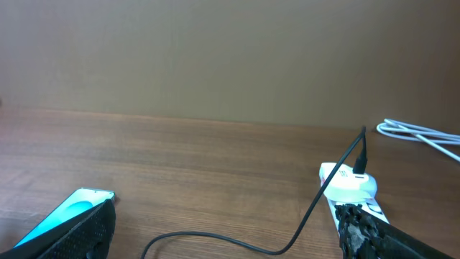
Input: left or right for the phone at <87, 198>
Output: Left.
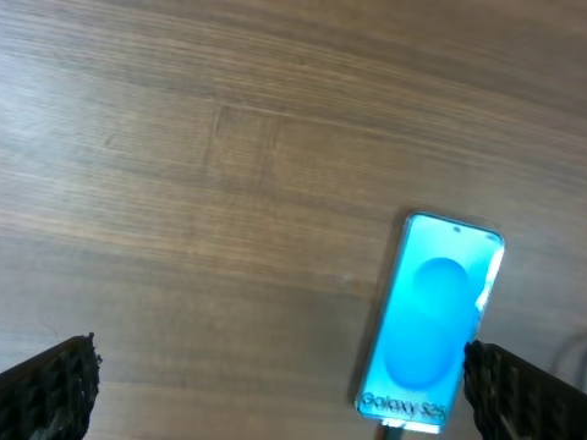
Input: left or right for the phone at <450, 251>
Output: Right.
